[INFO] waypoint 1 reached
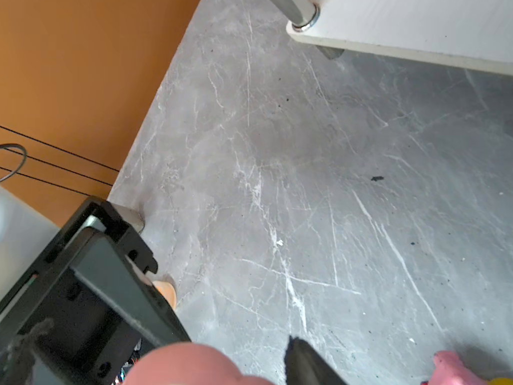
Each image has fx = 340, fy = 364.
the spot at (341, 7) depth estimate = 35.1 centimeters
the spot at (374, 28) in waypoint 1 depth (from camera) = 32.6 centimeters
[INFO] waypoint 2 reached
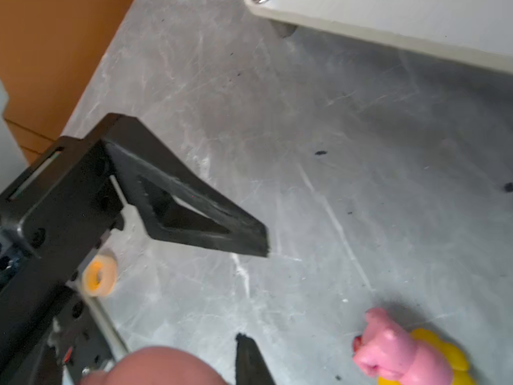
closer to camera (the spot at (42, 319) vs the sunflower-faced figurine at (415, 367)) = the spot at (42, 319)
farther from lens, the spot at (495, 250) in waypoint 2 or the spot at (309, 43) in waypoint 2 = the spot at (309, 43) in waypoint 2
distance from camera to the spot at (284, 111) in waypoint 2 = 39.2 centimeters
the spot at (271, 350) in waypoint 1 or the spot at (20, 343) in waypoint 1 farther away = the spot at (271, 350) in waypoint 1
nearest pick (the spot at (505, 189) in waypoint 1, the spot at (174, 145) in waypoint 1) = the spot at (505, 189) in waypoint 1
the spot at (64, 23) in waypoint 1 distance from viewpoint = 51.7 centimeters
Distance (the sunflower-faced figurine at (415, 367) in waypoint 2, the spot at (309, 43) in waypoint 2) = 29.6 centimeters
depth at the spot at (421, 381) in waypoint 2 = 26.8 centimeters
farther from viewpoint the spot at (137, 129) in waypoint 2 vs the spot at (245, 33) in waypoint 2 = the spot at (245, 33) in waypoint 2
